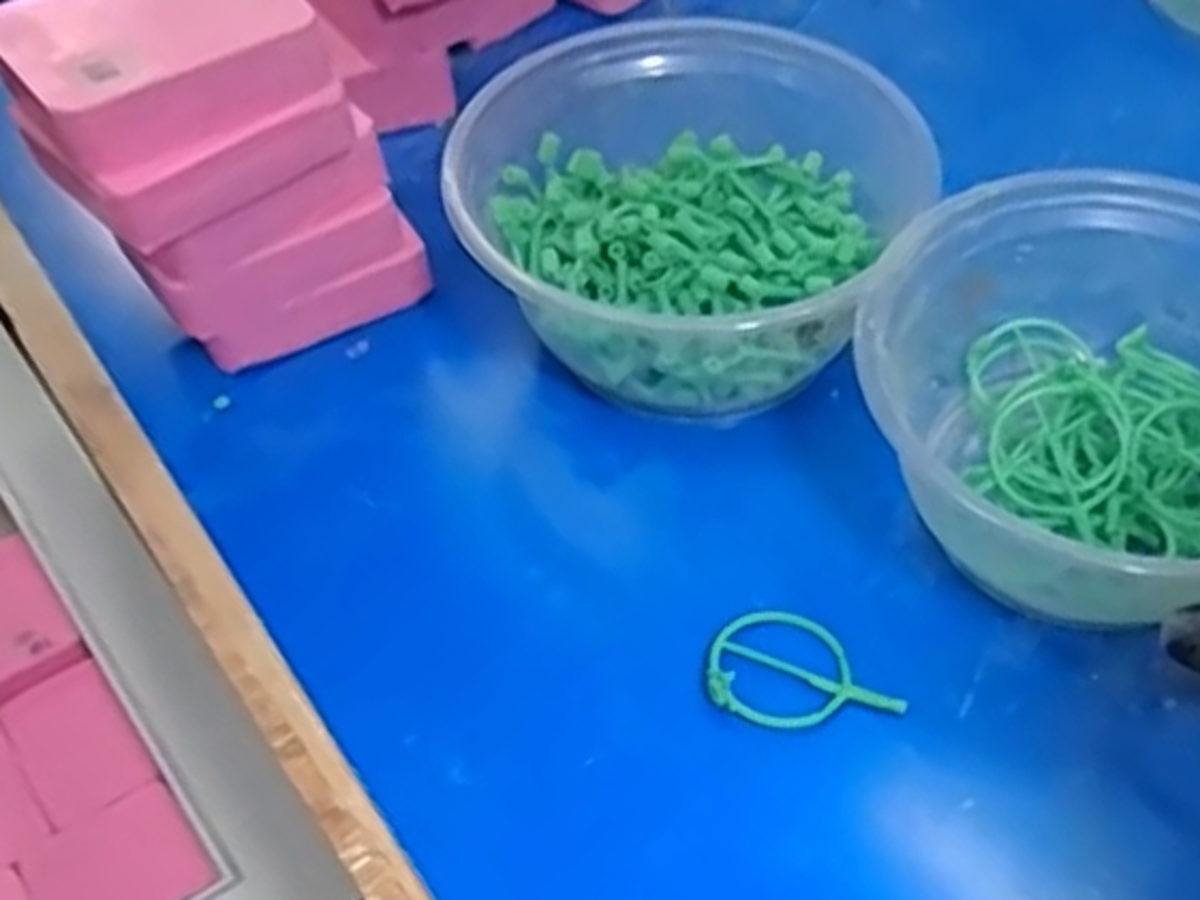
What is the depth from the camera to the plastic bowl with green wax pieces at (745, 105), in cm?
38.3
